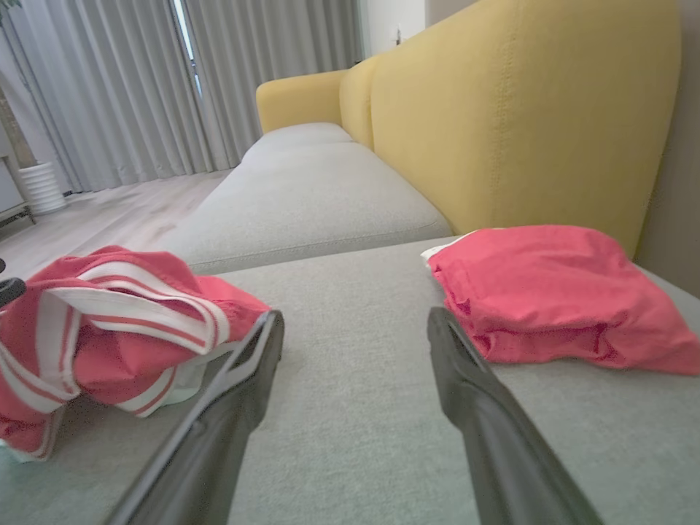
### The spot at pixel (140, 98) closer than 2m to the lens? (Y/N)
N.

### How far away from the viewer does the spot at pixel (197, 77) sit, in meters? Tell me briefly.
Its depth is about 3.28m.

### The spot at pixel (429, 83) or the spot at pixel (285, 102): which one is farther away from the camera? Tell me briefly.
The spot at pixel (285, 102).

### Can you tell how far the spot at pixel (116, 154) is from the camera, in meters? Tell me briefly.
Estimated at 3.40m.

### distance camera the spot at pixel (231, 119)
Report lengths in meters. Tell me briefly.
3.43m, roughly.

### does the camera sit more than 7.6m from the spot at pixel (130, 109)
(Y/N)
N.

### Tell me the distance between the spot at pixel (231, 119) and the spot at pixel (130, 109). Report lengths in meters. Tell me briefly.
Straight line: 0.89m.

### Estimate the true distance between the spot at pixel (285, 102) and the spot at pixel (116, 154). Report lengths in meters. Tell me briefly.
Around 1.89m.

